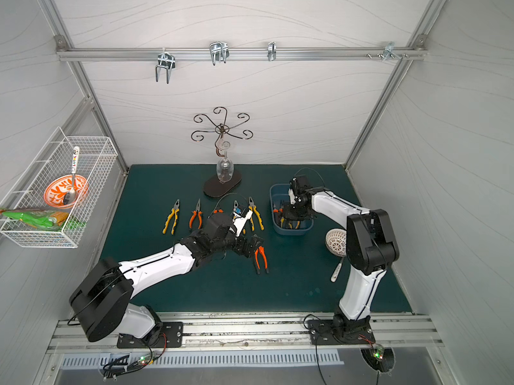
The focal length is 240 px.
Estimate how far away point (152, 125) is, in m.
1.072
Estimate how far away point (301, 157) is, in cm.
126.2
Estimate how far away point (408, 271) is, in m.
0.878
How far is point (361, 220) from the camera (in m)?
0.536
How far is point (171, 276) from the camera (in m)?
0.561
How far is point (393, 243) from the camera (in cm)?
53.4
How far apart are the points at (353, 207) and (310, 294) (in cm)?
40.8
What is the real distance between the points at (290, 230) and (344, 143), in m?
0.550
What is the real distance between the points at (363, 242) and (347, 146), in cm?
80.3
